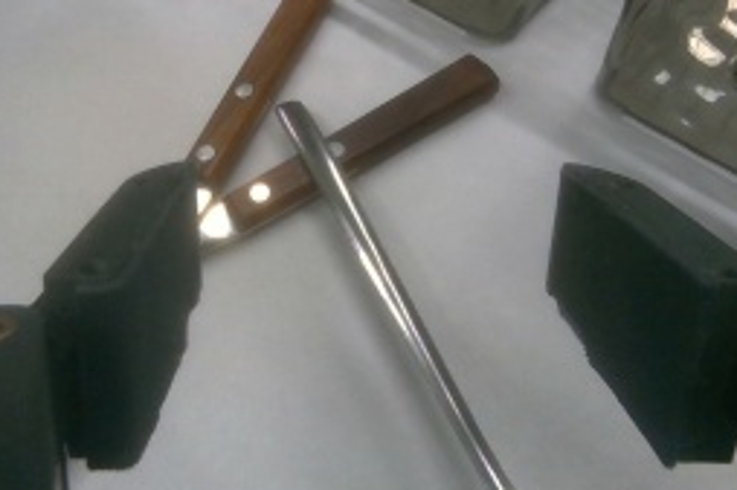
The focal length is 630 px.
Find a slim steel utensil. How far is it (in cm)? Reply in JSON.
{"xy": [294, 117], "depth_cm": 20.5}
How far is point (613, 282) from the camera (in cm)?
8.5
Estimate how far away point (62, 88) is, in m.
0.23
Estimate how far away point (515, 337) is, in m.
0.17
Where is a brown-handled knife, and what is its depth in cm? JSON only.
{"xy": [274, 56], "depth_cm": 21.9}
